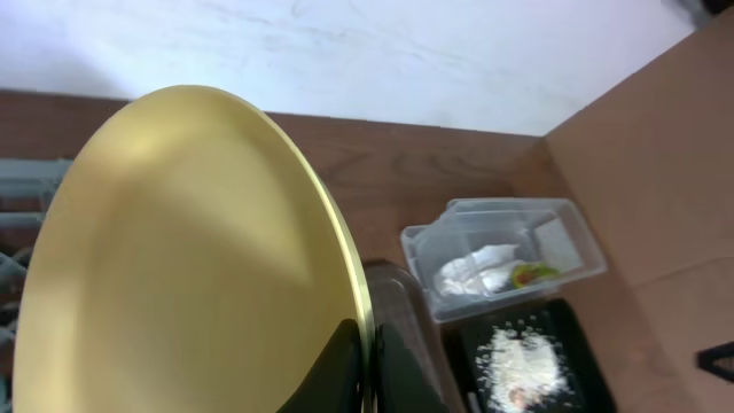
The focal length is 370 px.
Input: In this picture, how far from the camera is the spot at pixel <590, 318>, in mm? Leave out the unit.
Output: 692
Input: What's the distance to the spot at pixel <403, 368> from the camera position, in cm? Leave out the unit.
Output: 6.7
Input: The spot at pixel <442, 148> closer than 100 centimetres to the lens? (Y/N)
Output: Y
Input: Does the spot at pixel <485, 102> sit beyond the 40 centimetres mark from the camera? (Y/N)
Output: Y
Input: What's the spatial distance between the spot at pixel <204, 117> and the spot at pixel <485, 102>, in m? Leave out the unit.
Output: 0.655
